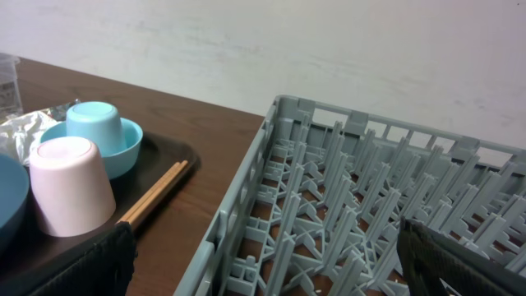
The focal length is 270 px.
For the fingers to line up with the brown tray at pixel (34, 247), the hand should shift 21.9 centimeters left.
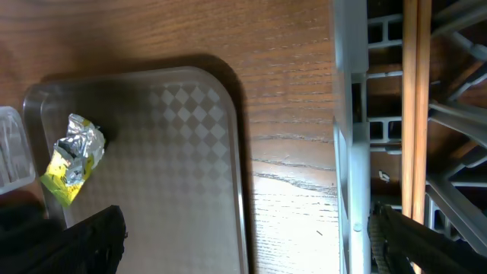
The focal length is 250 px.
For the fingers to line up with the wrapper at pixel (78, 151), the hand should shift 18.6 centimeters left.
